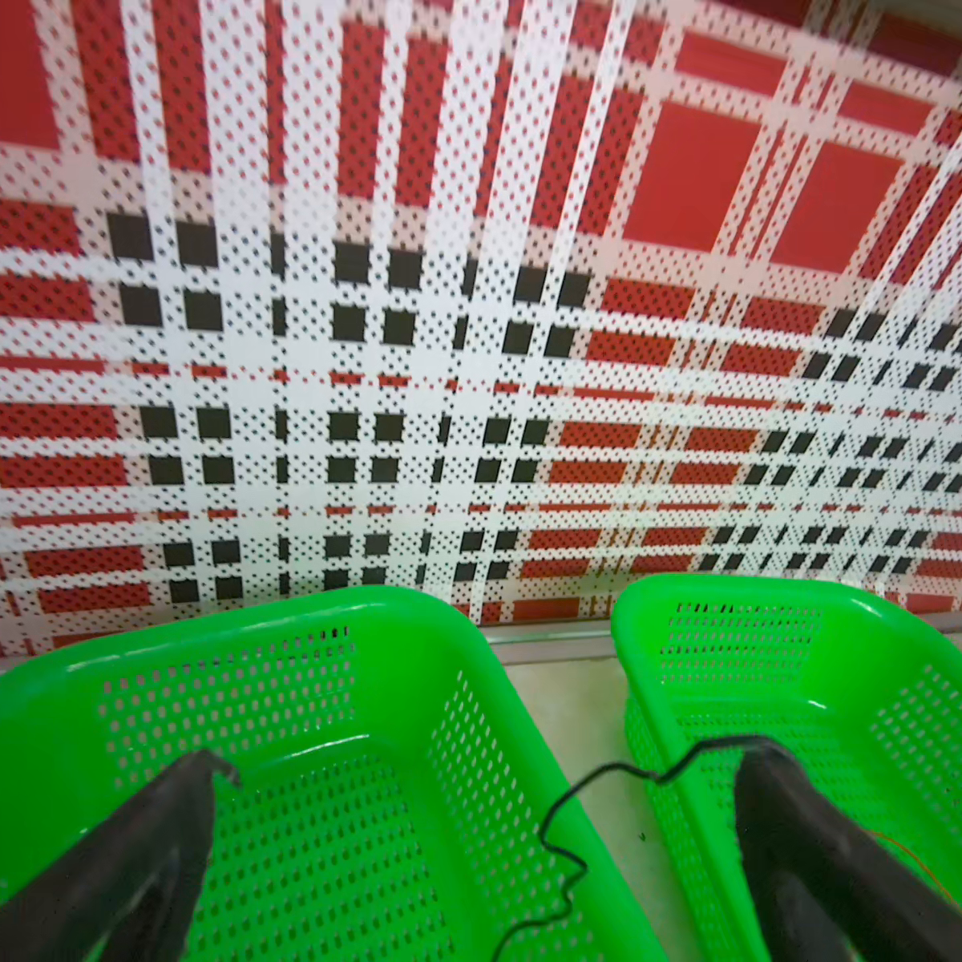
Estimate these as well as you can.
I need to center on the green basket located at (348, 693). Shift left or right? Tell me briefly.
Relative to the end effector, the green basket located at (348, 693) falls on the left.
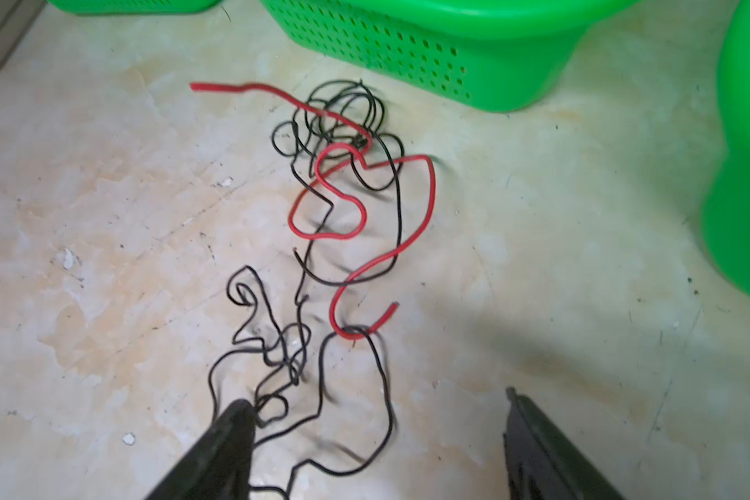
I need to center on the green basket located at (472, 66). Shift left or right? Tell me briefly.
Relative to the end effector, the green basket located at (472, 66) falls on the right.
